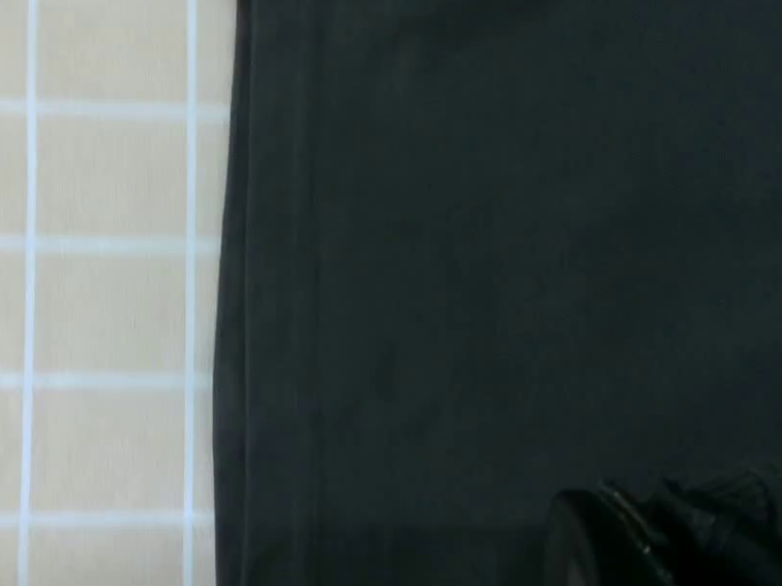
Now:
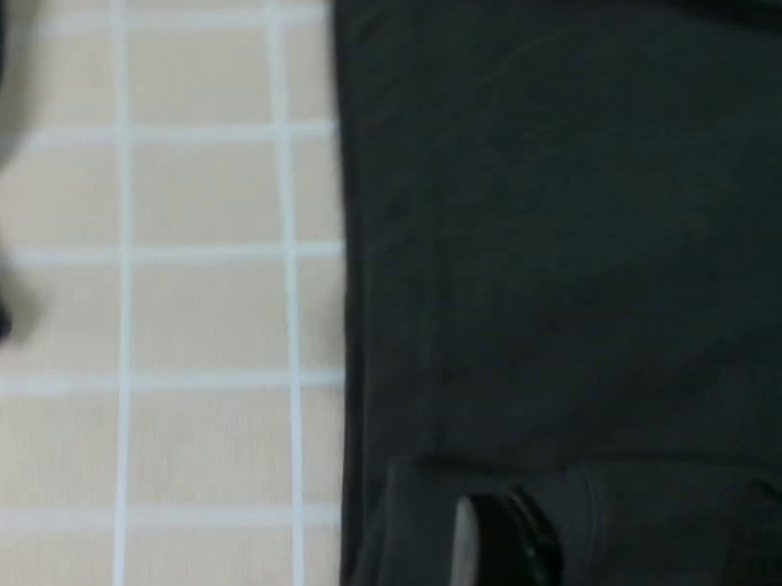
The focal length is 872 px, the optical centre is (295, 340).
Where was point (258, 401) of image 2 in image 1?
[164, 17]
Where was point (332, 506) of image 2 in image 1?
[226, 111]
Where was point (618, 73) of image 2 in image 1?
out of view
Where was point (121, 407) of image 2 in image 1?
[38, 14]
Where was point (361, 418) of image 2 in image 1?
[255, 35]
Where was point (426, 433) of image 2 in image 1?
[309, 46]
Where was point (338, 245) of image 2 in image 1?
out of view
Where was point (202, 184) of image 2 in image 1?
out of view
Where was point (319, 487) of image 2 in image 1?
[216, 95]
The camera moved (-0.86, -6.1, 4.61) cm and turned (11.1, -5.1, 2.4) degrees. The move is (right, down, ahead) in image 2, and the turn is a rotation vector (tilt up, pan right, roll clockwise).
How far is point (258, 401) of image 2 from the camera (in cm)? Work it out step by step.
Match in image 1: (164, 17)
Lens distortion: small
Without the rotation = (164, 17) rotated by (-11.1, 5.1, -2.4) degrees = (238, 204)
Shift in y = 204 - 401 = -197 px
Pixels from centre = 204 - 340 = -136 px
Depth = (focal length * move down - pixels from centre * move ahead) / shift = (872 * (-6.1) - (-136) * 4.61) / (-197) = (-5319.2 - (-626.96)) / (-197) = -4692.24 / (-197) = 23.8 cm
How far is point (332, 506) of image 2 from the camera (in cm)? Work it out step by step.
Match in image 1: (226, 111)
Lens distortion: small
Without the rotation = (226, 111) rotated by (-11.1, 5.1, -2.4) degrees = (299, 287)
Shift in y = 287 - 506 = -219 px
Pixels from centre = 287 - 340 = -53 px
Depth = (focal length * move down - pixels from centre * move ahead) / shift = (872 * (-6.1) - (-53) * 4.61) / (-219) = (-5319.2 - (-244.33)) / (-219) = -5074.87 / (-219) = 23.2 cm
